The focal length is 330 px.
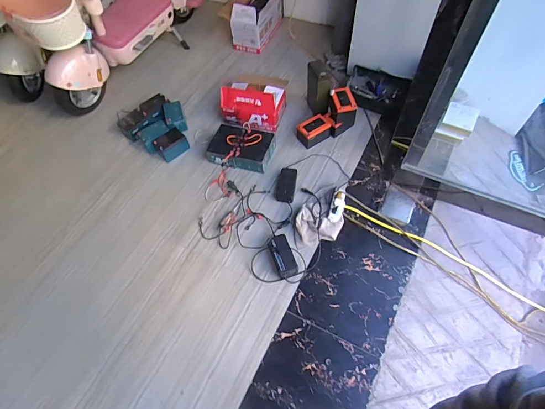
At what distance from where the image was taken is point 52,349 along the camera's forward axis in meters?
1.25

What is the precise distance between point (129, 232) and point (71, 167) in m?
0.58

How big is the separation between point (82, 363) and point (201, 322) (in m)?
0.45

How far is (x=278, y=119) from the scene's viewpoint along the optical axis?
70.72 inches

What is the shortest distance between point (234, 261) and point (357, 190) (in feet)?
2.20

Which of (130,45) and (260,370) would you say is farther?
(130,45)

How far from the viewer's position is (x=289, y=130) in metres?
1.77

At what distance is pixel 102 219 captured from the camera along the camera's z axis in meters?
1.54

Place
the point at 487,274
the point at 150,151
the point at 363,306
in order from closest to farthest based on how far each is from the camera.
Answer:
the point at 363,306 → the point at 487,274 → the point at 150,151

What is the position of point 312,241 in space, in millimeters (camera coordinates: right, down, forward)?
(169, 160, 1427)

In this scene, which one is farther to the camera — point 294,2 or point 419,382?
point 294,2

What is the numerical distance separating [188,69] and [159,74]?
18.3 cm

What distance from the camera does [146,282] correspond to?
1.38 meters

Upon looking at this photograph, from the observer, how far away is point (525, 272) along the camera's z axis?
1541 mm

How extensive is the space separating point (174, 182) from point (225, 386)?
935mm

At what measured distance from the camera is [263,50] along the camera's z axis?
2.17 metres

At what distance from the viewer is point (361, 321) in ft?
4.18

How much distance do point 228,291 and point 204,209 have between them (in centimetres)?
40.5

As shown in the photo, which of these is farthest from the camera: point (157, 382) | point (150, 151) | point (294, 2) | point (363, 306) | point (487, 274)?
point (294, 2)

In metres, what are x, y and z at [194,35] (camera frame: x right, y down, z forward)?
(-0.537, -1.171, 2.302)

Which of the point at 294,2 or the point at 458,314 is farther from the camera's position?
the point at 294,2

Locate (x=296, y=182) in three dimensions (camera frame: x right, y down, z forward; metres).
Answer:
(0.114, -0.104, 1.581)

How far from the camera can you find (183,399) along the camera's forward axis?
1.14 metres
